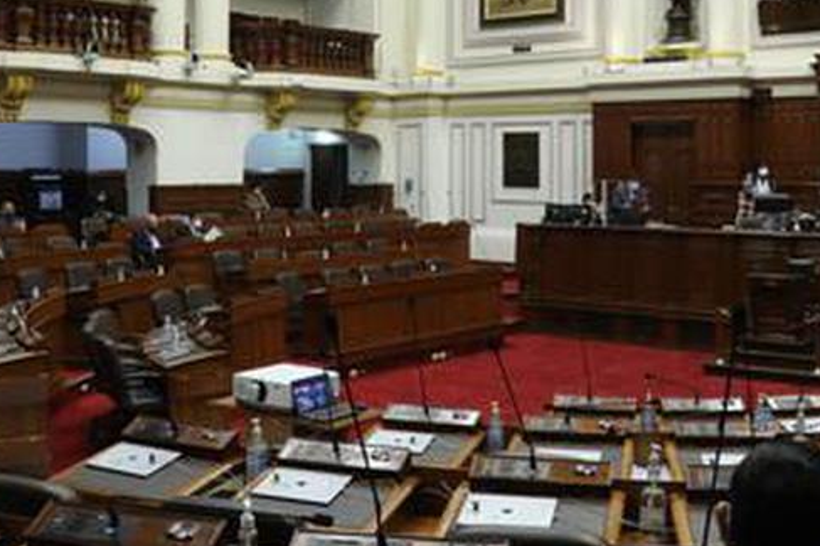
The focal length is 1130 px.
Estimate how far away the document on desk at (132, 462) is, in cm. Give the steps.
Opposite edges: (85, 464), (180, 453)
Actual size ≈ 34.2 cm
Size in pixels = √((180 − 85)² + (464 − 453)²) = 96 px
Depth = focal length × actual size / size in pixels = 1130 × 34.2 / 96 = 402.6 cm
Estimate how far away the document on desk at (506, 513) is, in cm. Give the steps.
Opposite edges: (458, 509), (555, 513)
Actual size ≈ 29.2 cm
Size in pixels = √((555 − 458)² + (513 − 509)²) = 97 px
Depth = focal length × actual size / size in pixels = 1130 × 29.2 / 97 = 340.2 cm
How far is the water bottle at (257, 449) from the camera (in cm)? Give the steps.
Opposite edges: (257, 415), (257, 479)
Actual size ≈ 22.2 cm
Size in pixels = 479 − 415 = 64 px
Depth = focal length × actual size / size in pixels = 1130 × 22.2 / 64 = 392.0 cm
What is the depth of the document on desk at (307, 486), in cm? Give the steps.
Opposite edges: (258, 480), (343, 492)
Actual size ≈ 27.4 cm
Size in pixels = √((343 − 258)² + (492 − 480)²) = 86 px
Depth = focal length × actual size / size in pixels = 1130 × 27.4 / 86 = 360.0 cm
